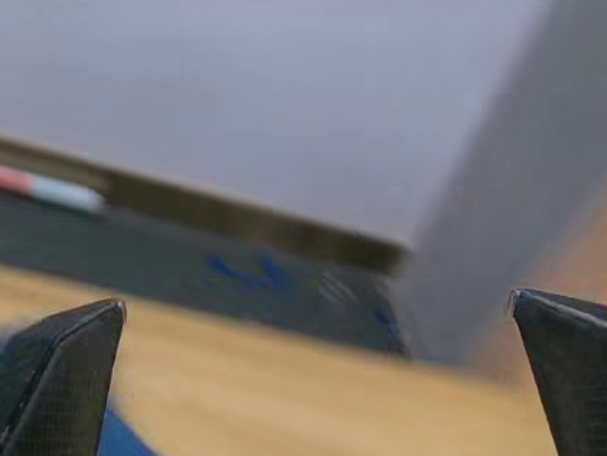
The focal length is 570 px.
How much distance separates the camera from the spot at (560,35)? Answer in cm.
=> roughly 86.5 centimeters
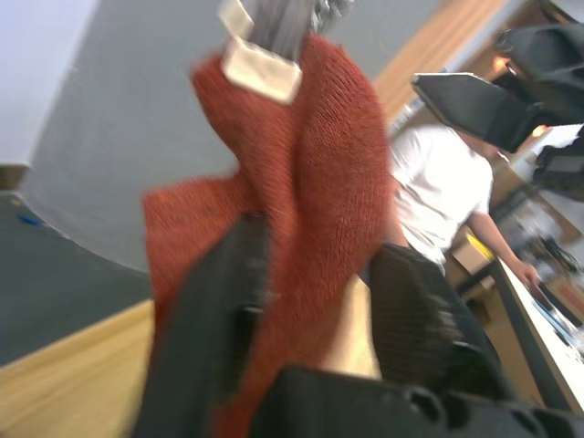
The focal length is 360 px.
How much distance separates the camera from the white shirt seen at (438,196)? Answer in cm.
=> roughly 107.2 centimeters
